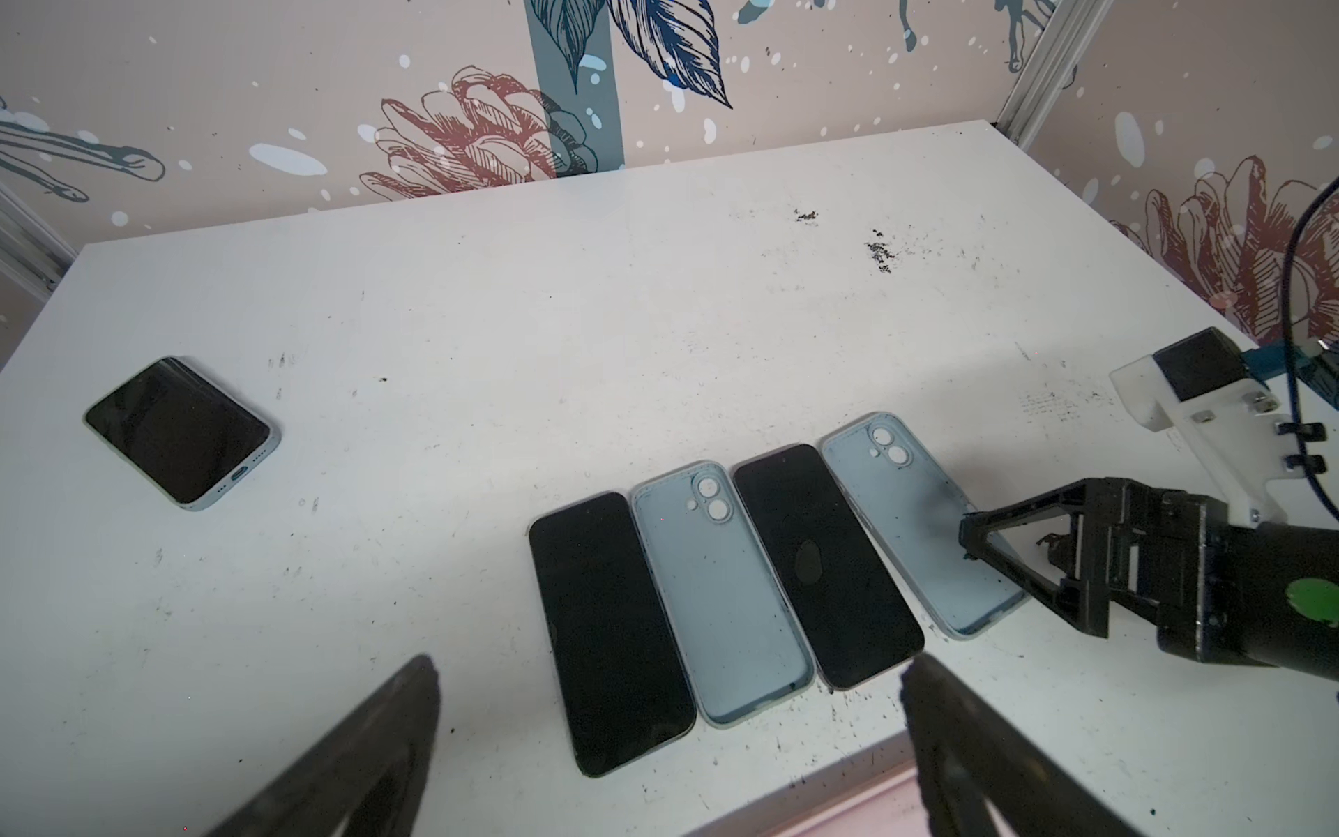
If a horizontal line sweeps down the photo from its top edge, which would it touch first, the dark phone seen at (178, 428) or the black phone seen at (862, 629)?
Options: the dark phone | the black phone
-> the dark phone
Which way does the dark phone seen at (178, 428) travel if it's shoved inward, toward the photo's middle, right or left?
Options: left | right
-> right
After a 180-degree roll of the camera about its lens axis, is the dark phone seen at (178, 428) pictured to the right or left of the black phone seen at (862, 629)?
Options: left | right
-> right
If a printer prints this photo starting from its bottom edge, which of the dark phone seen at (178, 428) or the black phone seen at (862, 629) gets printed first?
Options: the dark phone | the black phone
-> the black phone
